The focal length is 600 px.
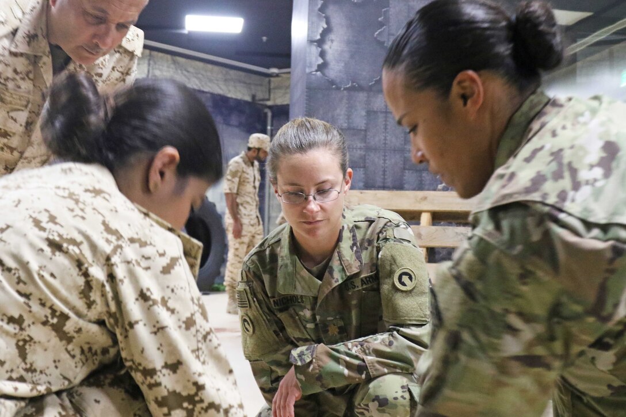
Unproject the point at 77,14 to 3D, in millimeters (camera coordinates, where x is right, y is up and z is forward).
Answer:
(-726, 599, 1853)

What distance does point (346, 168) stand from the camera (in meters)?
1.93

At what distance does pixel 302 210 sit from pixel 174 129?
2.18 feet

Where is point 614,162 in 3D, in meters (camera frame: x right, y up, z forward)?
(0.39, 0.06, 0.78)

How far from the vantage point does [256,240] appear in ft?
21.8

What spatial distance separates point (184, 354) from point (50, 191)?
36cm

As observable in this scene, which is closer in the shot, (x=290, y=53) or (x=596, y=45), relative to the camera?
(x=596, y=45)

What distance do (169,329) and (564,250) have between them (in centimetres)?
66

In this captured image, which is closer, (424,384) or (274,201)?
(424,384)

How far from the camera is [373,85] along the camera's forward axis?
4.34m

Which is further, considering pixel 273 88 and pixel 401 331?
pixel 273 88

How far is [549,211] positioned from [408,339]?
1.01 meters

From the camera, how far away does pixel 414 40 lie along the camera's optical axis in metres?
0.96

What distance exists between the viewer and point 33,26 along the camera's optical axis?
1.88m

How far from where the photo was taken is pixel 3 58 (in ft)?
6.11

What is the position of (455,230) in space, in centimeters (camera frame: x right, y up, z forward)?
(89, -14, 375)

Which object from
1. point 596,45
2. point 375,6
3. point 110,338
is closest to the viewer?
point 110,338

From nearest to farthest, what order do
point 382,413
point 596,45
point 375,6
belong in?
point 382,413 < point 375,6 < point 596,45

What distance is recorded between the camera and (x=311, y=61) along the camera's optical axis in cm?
433

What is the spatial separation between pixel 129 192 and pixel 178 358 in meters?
0.33

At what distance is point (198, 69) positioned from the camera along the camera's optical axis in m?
8.84

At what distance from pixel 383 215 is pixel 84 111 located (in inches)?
41.3

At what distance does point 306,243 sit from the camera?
1.89 metres
